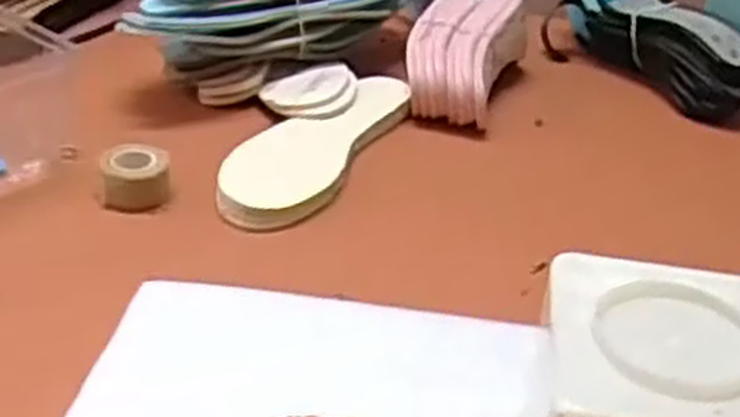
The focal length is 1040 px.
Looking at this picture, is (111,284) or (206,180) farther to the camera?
(206,180)

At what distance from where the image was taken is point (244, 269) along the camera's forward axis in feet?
2.104

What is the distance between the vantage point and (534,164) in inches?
27.42

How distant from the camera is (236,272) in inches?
25.20

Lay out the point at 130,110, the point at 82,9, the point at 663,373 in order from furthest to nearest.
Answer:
the point at 82,9, the point at 130,110, the point at 663,373

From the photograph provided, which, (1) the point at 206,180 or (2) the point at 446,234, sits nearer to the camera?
(2) the point at 446,234

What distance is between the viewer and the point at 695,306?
0.433 m

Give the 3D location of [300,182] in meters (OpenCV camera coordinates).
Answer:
(-0.047, -0.018, 0.716)

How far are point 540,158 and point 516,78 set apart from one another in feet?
0.749

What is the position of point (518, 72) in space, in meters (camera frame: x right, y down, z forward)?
(0.133, -0.122, 0.923)

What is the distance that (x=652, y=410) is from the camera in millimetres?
380

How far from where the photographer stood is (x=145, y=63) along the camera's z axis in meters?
0.836

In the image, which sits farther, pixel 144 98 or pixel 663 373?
pixel 144 98

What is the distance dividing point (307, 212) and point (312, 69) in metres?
0.186

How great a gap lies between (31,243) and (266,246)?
5.64 inches

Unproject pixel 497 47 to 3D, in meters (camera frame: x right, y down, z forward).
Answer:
(0.106, -0.134, 0.855)

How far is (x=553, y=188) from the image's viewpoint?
0.661 metres

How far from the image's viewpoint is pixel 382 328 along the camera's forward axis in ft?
1.851

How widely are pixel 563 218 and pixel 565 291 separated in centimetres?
20.5

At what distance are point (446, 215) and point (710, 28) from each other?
0.354m

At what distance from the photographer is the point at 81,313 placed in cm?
61.8

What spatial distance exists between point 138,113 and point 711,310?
1.701ft

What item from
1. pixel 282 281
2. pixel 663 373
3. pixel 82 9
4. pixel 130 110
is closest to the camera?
pixel 663 373
